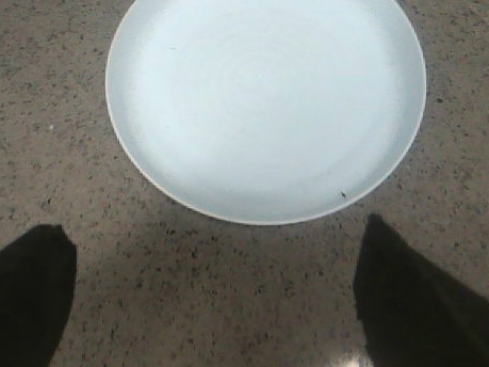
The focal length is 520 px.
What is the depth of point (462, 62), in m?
0.321
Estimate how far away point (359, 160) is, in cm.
29.4
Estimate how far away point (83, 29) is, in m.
0.343
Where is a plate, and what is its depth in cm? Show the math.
Pixel: (265, 68)
Edge pixels: (106, 83), (425, 83)
Size in pixels = 425 - 106 = 319 px
Actual size ≈ 18.3 cm
Depth = focal length · actual size / size in pixels = 520 · 18.3 / 319 = 29.8 cm
